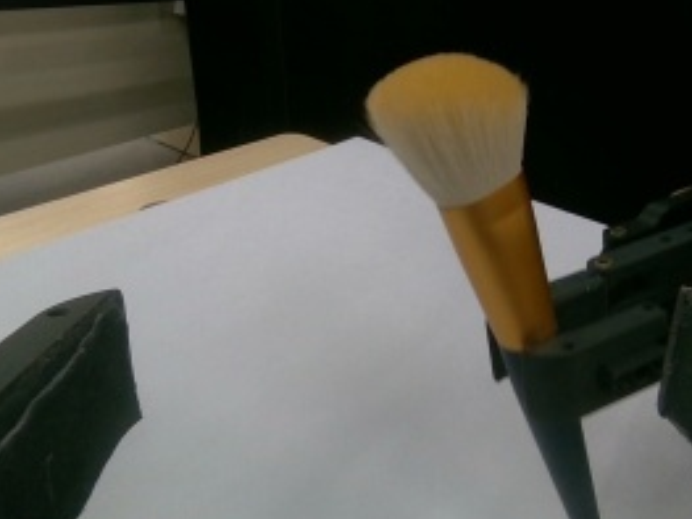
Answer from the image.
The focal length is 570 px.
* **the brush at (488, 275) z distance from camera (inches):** 5.5
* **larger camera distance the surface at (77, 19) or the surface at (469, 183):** surface at (77, 19)
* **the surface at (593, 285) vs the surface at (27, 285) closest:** surface at (593, 285)
